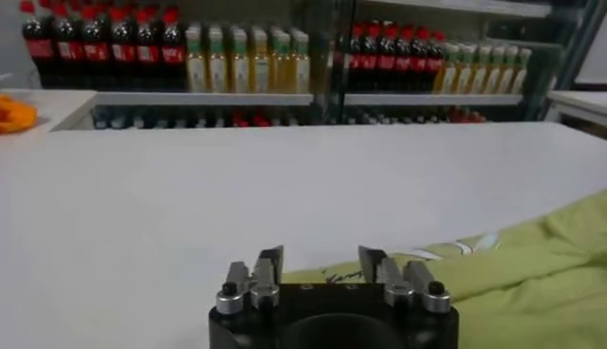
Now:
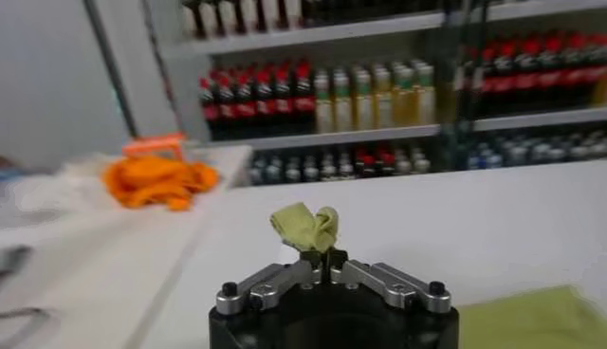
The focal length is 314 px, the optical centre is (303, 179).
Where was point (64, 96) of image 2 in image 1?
out of view
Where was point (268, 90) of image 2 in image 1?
[126, 33]
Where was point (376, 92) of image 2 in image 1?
[252, 53]
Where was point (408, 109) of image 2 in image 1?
[284, 76]
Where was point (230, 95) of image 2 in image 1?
[72, 31]
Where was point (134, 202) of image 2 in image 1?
out of view
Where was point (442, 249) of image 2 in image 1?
[304, 189]
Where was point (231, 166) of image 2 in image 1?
[66, 111]
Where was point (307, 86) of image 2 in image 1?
[176, 36]
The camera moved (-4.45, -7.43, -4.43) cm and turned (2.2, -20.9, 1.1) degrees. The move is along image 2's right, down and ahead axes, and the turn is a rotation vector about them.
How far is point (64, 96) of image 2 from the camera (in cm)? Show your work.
Same point in image 1: out of view, so can't triangulate
Depth by eye ≈ 170.8 cm
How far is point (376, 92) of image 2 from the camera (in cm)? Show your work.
Same point in image 1: (252, 53)
Lens distortion: small
With the camera's turn undone = (252, 53) rotated by (-2.2, 20.9, -1.1) degrees = (365, 66)
Shift in y = 66 - 92 = -26 px
Pixels from centre = 66 - 179 = -113 px
Depth = (focal length × move down - pixels from centre × move ahead) / shift = (314 × (-7.43) - (-113) × (-4.43)) / (-26) = (-2333.02 - 500.59) / (-26) = -2833.61 / (-26) = 109.0 cm
